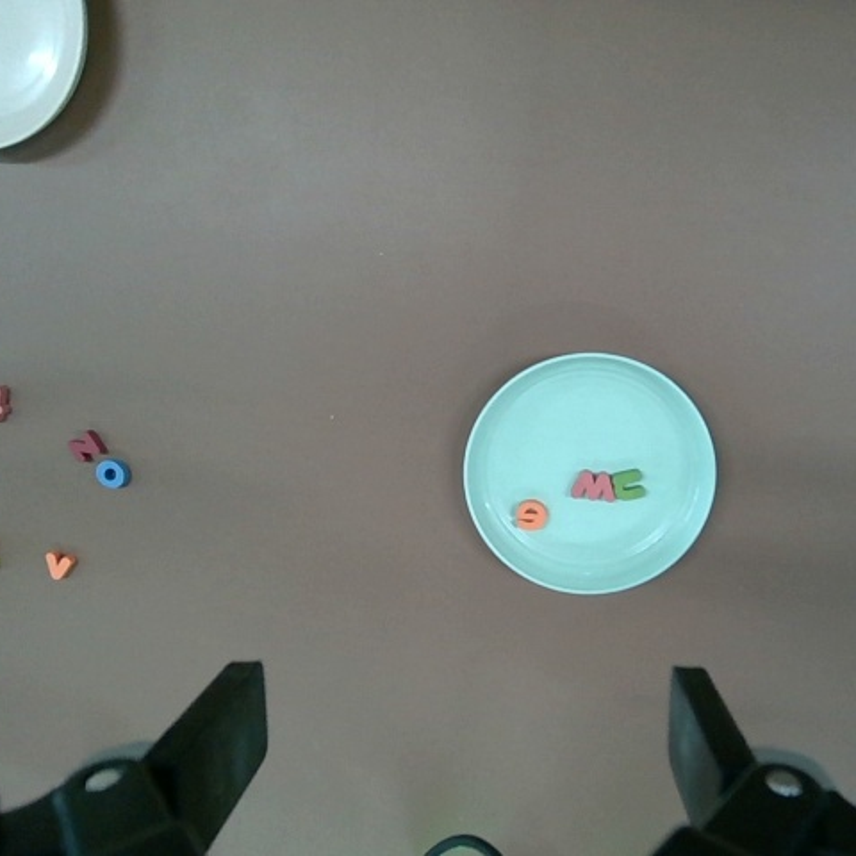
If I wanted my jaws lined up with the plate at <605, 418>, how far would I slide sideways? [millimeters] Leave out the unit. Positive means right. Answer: +83
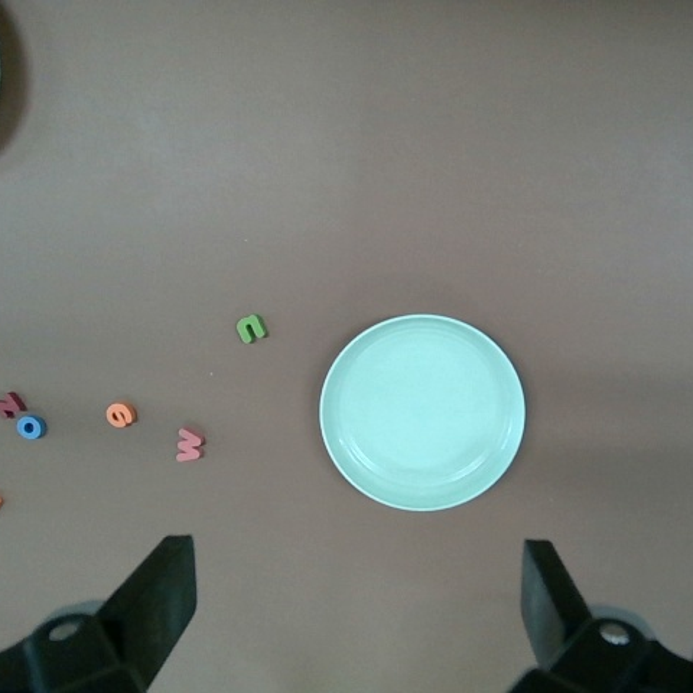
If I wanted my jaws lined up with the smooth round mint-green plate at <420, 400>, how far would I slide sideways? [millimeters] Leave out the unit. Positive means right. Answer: +35
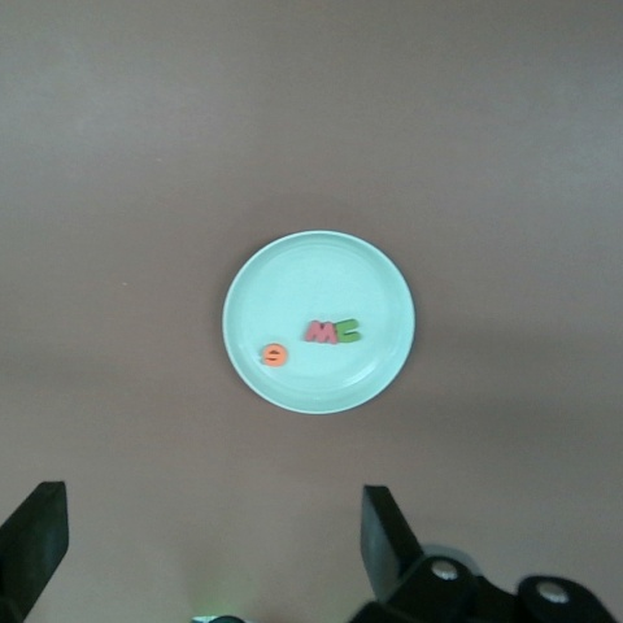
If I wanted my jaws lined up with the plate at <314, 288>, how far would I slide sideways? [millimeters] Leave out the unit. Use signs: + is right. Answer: +81
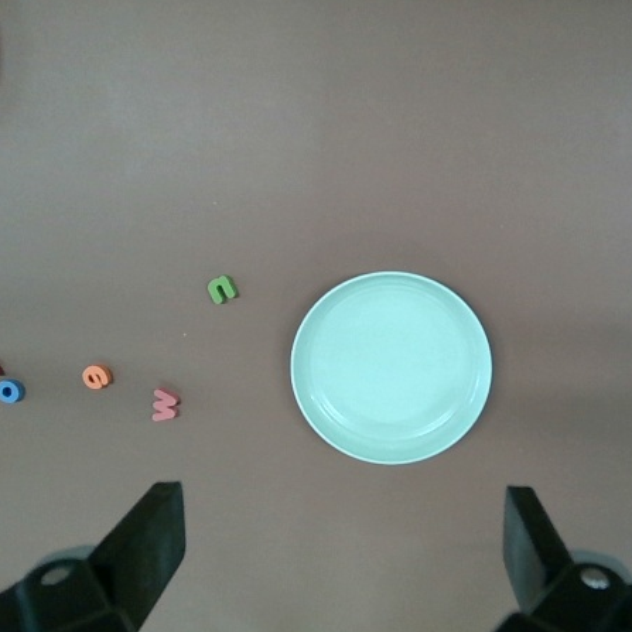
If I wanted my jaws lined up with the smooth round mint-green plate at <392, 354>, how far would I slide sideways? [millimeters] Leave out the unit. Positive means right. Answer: +22
